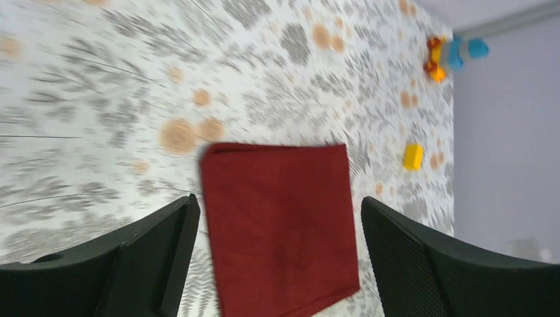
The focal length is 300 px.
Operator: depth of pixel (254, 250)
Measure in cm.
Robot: 38.9 centimeters
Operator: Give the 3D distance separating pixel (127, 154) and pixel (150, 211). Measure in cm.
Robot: 6.3 centimeters
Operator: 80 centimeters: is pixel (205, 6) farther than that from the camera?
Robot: no
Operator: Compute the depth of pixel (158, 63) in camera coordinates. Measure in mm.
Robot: 325 millimeters
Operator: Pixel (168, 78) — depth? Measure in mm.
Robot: 331 millimeters
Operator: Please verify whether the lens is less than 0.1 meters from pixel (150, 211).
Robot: no
